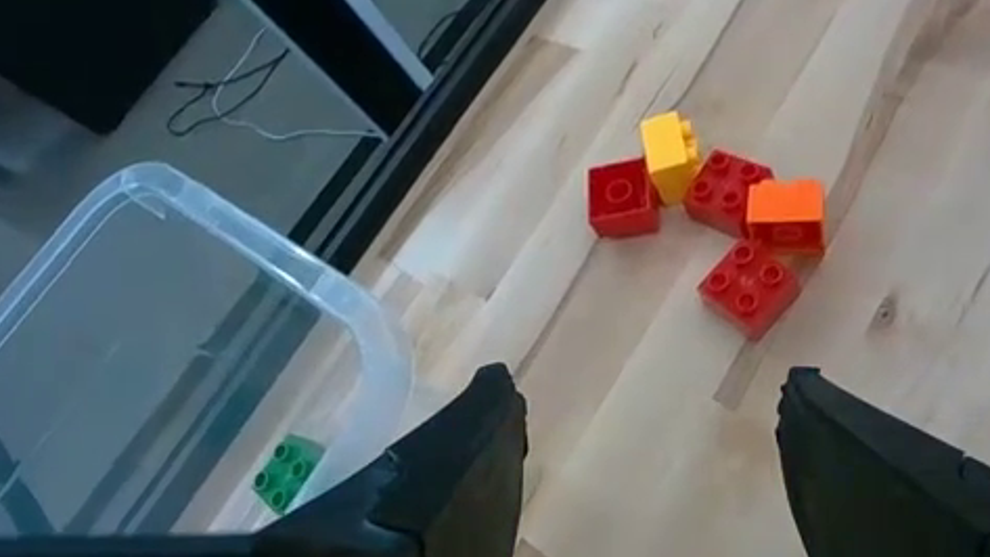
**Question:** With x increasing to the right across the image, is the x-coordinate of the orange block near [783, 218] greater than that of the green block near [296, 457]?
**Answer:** Yes

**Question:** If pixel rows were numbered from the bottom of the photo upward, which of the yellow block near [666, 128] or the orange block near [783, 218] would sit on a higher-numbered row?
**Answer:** The yellow block

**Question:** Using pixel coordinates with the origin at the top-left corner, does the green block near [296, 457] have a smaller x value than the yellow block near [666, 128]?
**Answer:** Yes

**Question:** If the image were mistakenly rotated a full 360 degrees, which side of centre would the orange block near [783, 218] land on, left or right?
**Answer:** Right

